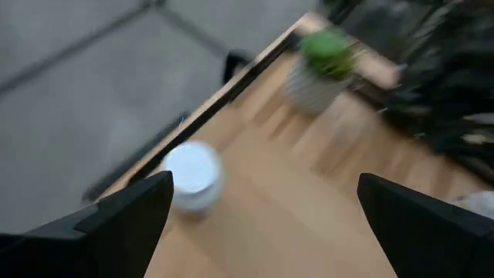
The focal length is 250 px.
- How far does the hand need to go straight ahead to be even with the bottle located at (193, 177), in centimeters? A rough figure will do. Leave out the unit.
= 11
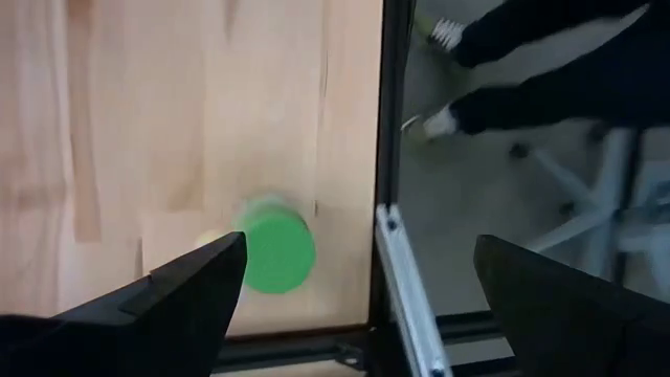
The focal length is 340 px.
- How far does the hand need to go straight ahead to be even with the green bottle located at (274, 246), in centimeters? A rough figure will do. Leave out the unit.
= 8
